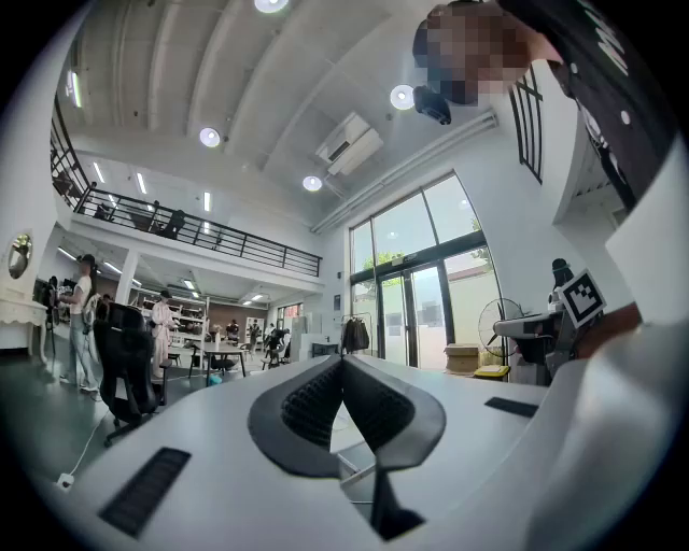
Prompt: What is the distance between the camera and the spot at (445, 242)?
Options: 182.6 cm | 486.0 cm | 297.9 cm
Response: 297.9 cm

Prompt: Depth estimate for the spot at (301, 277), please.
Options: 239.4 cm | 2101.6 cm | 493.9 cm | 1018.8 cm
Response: 493.9 cm

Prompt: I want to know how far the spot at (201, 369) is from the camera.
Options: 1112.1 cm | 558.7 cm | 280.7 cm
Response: 280.7 cm

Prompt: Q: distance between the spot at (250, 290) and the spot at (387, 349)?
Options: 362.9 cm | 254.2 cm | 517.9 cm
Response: 517.9 cm

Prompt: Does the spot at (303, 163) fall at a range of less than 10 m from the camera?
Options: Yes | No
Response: Yes

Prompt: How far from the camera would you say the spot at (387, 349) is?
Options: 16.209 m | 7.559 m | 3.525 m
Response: 3.525 m

